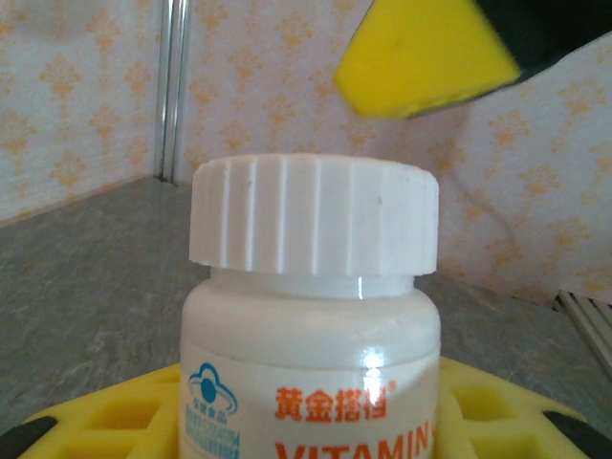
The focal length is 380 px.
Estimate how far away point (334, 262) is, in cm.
5.3
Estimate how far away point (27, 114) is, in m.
0.444
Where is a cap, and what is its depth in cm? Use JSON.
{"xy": [304, 214], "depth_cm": 5.2}
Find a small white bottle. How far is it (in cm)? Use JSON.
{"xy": [311, 332], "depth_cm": 5.2}
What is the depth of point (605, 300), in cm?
59.8
